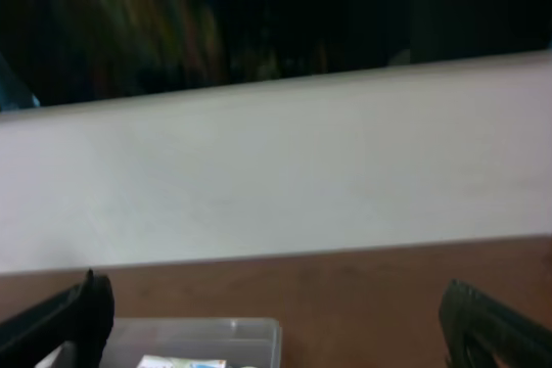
**Question:** Would the container at 239,340 remain out ahead of the end effector after it moves 130 millimetres forward?
**Answer:** yes

**Question:** How big is the sideways gap from the hand to the container at 239,340, and which way?
**Answer:** 51 millimetres to the left

